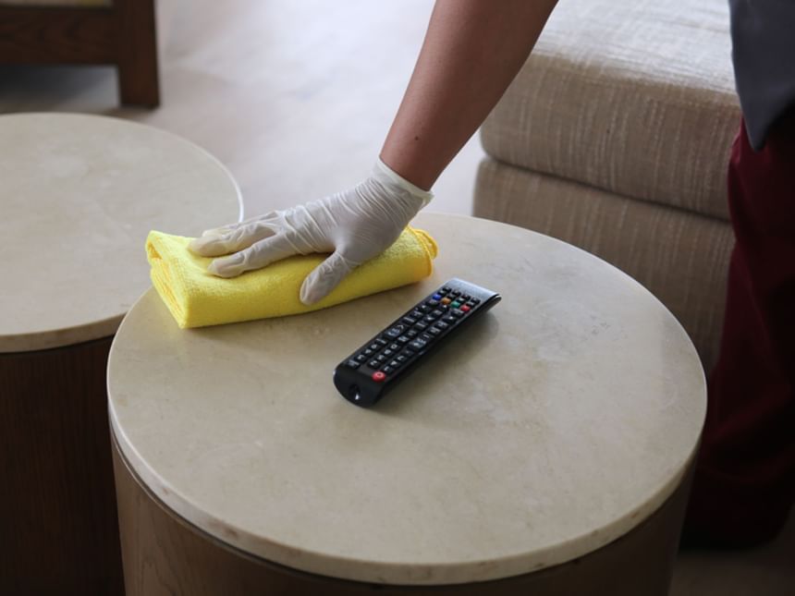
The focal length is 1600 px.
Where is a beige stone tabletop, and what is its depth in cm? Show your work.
Location: (436, 440)
Edge pixels: (122, 444), (704, 398)
Size in pixels = sqrt((704 - 122)^2 + (444 - 398)^2) = 584 px
Actual size: about 46.0 cm
Distance from the camera = focal length * actual size / size in pixels = 1600 * 46.0 / 584 = 126.0 cm
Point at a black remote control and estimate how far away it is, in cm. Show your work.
Location: (409, 341)
Edge pixels: (341, 393), (482, 287)
Size in pixels = sqrt((482 - 341)^2 + (393 - 287)^2) = 176 px
Actual size: about 14.6 cm
Distance from the camera = focal length * actual size / size in pixels = 1600 * 14.6 / 176 = 132.7 cm
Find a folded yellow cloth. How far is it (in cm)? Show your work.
Location: (271, 280)
Edge pixels: (157, 288), (432, 269)
Size in pixels = sqrt((432 - 157)^2 + (288 - 269)^2) = 276 px
Actual size: about 23.7 cm
Distance from the camera = focal length * actual size / size in pixels = 1600 * 23.7 / 276 = 137.4 cm
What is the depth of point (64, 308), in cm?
143.1
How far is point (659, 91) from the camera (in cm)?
183.7
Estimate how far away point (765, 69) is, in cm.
151.4
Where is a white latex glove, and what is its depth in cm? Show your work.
Location: (320, 231)
Edge pixels: (209, 266), (429, 200)
Size in pixels = sqrt((429 - 209)^2 + (266 - 200)^2) = 230 px
Actual size: about 20.4 cm
Distance from the camera = focal length * actual size / size in pixels = 1600 * 20.4 / 230 = 141.9 cm
